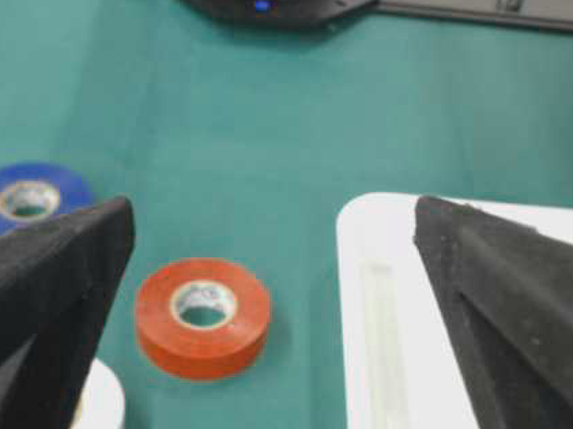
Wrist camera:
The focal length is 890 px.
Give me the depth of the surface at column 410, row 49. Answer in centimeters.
~74.3 cm
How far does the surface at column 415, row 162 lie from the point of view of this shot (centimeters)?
~62.4 cm
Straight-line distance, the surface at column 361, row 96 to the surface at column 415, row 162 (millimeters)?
~87 mm
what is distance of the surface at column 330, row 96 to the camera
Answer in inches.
~26.7 in
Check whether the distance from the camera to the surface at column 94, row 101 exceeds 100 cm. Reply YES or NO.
NO
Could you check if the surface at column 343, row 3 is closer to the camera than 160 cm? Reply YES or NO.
YES
